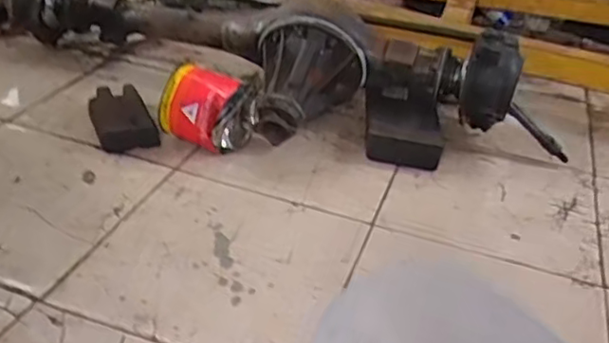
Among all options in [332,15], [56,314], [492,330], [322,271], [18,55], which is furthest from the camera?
[18,55]

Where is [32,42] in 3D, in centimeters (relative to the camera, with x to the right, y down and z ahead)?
(-69.1, -32.9, 162.5)

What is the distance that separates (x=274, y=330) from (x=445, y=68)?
74.6cm

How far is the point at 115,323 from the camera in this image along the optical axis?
92.5cm

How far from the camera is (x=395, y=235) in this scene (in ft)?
3.81

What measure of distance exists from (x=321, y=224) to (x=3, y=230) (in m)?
0.54

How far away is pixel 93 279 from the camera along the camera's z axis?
994mm

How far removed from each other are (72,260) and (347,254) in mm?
451

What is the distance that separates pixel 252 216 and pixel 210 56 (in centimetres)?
60.1

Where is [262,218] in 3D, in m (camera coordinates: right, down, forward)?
(-0.078, 0.087, 1.177)

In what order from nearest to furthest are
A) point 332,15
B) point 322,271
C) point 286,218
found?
1. point 322,271
2. point 286,218
3. point 332,15

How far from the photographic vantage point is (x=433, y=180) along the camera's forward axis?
4.406ft

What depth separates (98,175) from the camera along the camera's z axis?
122.0 cm

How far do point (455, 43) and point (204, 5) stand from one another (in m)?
0.79

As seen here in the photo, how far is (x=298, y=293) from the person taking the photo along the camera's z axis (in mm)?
1010

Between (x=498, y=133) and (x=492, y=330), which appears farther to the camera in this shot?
(x=498, y=133)

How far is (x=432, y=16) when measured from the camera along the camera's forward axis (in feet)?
6.24

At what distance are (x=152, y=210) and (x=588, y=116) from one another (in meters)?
1.19

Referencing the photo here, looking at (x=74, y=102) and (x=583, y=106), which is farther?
(x=583, y=106)

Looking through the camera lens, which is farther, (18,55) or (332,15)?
(18,55)

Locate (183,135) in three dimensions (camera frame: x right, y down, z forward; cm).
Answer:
(-25.0, -7.3, 131.8)

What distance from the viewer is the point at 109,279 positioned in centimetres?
99.6

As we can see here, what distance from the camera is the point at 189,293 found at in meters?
0.99
